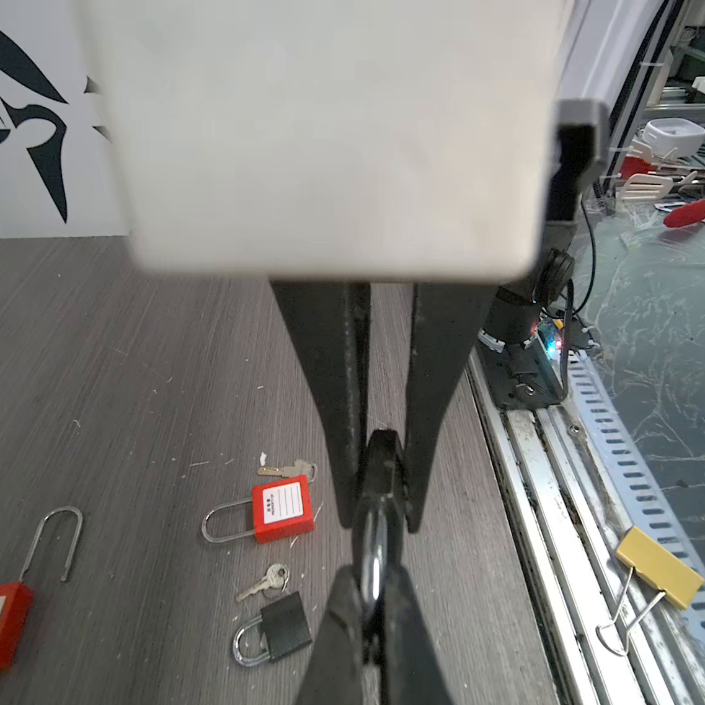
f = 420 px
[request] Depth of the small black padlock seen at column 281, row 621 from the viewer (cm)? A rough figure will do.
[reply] Depth: 29 cm.
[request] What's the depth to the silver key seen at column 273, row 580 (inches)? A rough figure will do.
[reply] Somewhere near 12 in.
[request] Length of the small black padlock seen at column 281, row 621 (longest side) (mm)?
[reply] Around 55 mm, longest side.
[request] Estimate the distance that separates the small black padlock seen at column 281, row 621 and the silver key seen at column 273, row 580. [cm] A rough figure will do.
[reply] 3 cm
